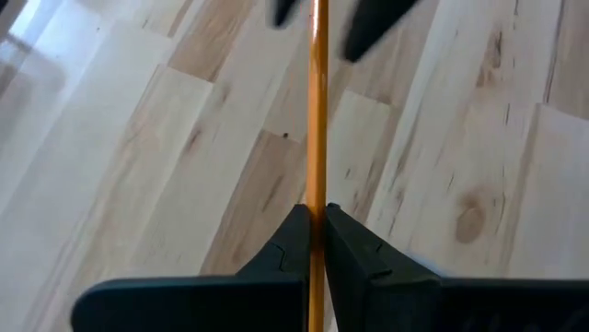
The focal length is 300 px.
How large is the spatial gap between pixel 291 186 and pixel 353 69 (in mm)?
94

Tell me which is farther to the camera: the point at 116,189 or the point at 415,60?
the point at 415,60

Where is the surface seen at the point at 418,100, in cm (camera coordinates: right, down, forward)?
(8.5, -4.8, 20.7)

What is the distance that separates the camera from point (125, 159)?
19.5cm

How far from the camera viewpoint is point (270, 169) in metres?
0.196

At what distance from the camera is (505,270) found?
0.610 ft

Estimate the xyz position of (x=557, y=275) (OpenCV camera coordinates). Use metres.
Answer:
(0.164, 0.067, 0.186)

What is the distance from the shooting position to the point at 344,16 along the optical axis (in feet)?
0.717

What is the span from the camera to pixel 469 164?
0.199 metres

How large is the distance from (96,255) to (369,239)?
7.15 inches

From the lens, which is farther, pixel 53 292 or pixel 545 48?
pixel 545 48

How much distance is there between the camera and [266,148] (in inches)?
7.80

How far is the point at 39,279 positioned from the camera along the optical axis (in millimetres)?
180

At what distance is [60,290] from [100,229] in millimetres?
42

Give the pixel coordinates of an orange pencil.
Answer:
(318, 111)

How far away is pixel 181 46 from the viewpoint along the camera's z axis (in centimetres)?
21.2

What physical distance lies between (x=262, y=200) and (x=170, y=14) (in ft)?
0.502
